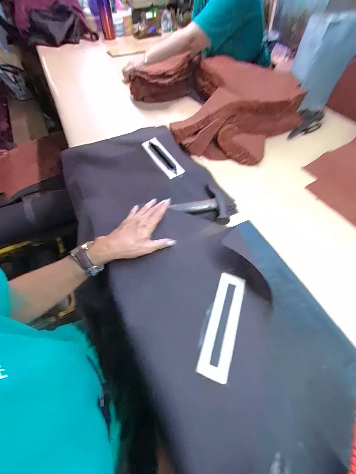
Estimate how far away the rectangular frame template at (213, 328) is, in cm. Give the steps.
Edge pixels: (232, 275), (210, 379)
Actual size ≈ 17.0 cm
Apparent size = √((232 − 210)² + (379 − 275)²) = 106 px
Focal length ≈ 190 px
Distance from the camera = focal length × actual size / apparent size = 190 × 17.0 / 106 = 30.5 cm
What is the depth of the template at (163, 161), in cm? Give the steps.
Edge pixels: (146, 141), (178, 176)
Actual size ≈ 12.4 cm
Apparent size = √((178 − 146)² + (176 − 141)²) = 47 px
Distance from the camera = focal length × actual size / apparent size = 190 × 12.4 / 47 = 50.1 cm
